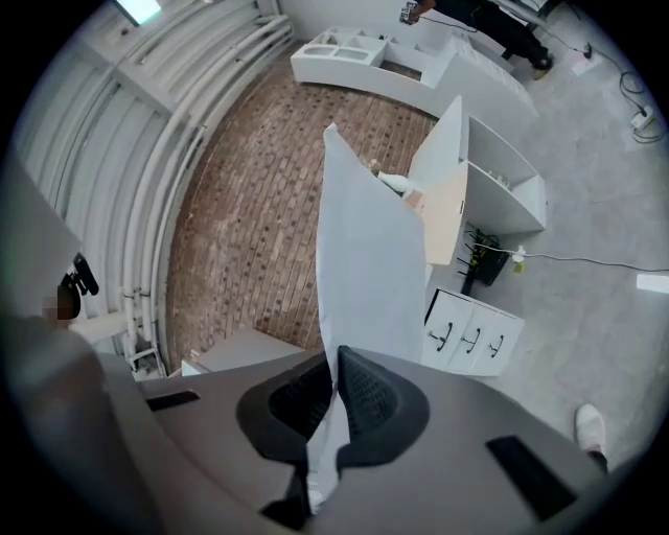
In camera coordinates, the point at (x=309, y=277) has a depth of 109.1 centimetres.
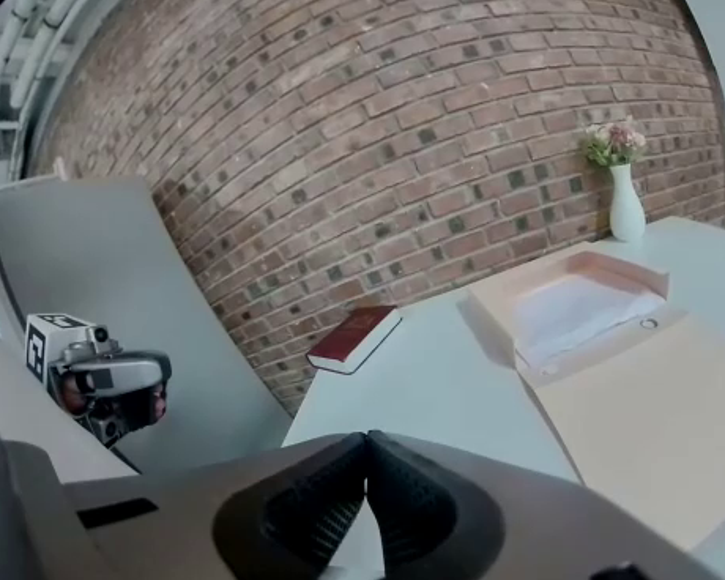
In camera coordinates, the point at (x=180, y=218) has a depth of 72.1 centimetres.
